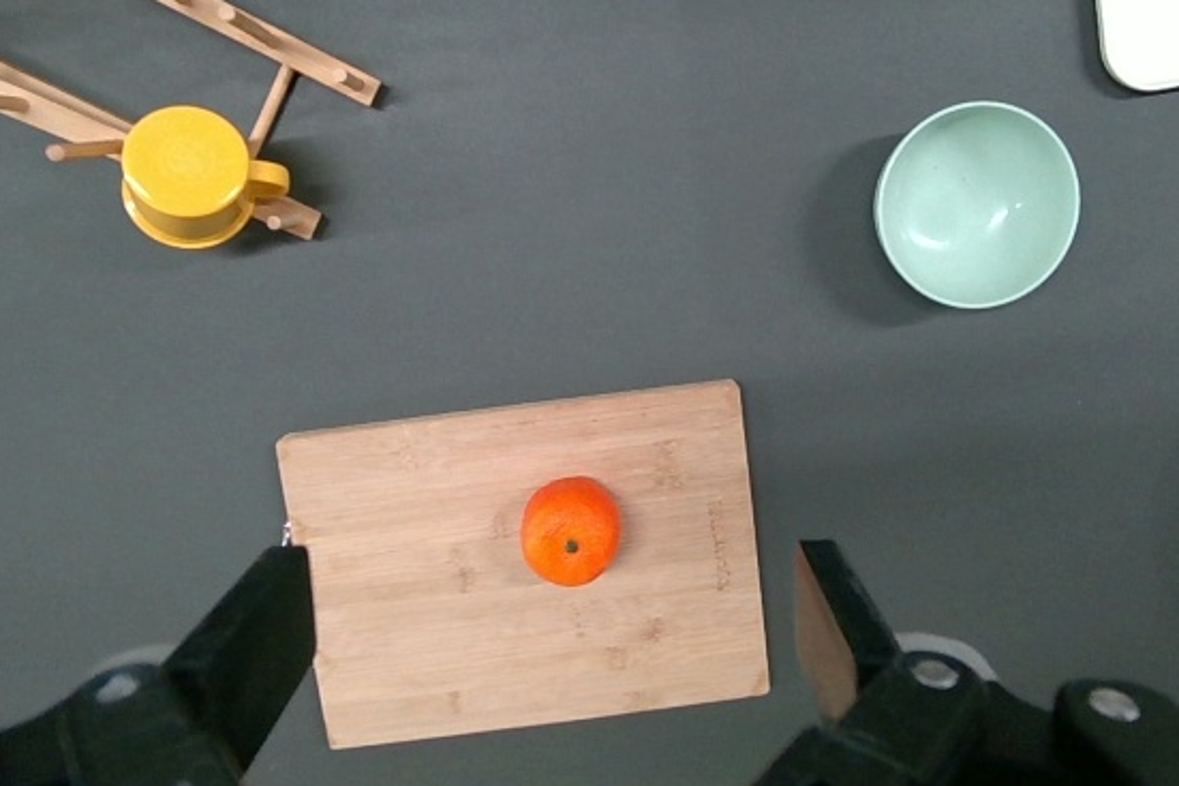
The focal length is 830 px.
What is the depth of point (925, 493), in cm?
61.1
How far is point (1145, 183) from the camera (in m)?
0.592
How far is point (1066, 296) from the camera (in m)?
0.599
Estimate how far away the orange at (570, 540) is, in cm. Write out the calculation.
True size ≈ 6.9 cm
Endpoints: (570, 478), (570, 585)
Size in pixels = 585 - 478 = 107 px
Depth = focal length * true size / size in pixels = 830 * 6.9 / 107 = 53.5 cm
